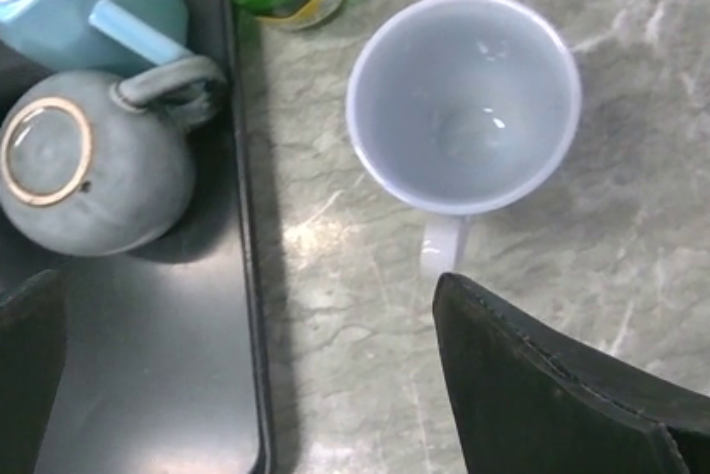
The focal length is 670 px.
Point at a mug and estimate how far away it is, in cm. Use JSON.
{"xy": [467, 86], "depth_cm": 30.3}
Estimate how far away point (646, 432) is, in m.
0.065
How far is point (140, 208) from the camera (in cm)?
33.1
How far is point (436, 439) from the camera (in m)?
0.332
